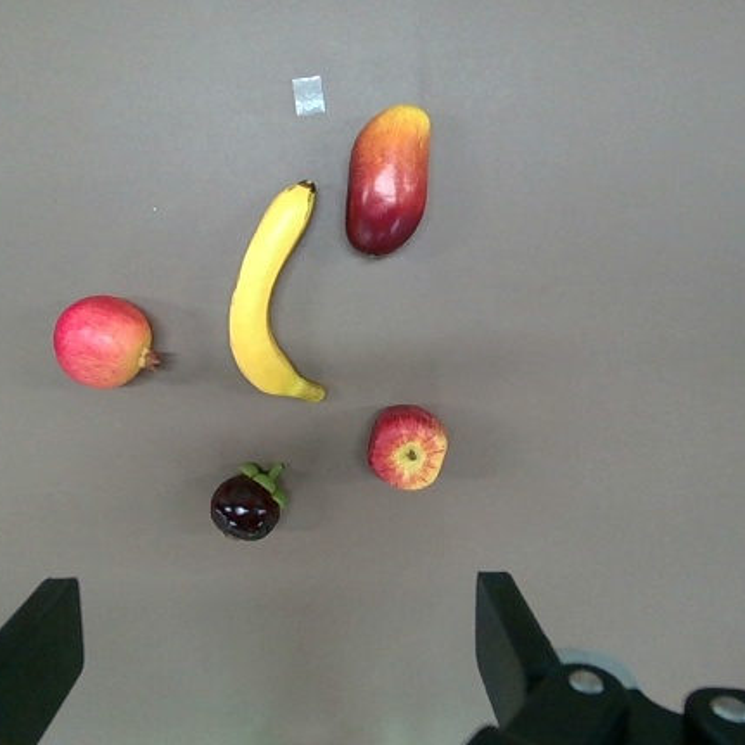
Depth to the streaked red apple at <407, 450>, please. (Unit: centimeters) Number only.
55.1
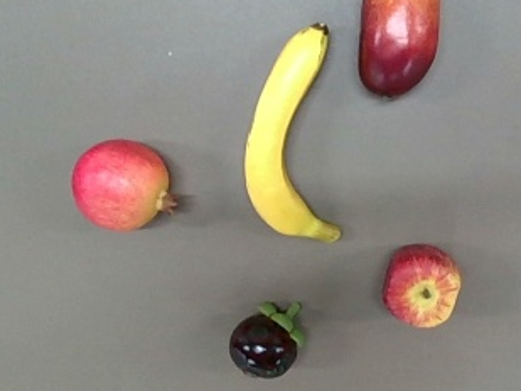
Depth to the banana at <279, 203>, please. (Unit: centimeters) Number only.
56.2
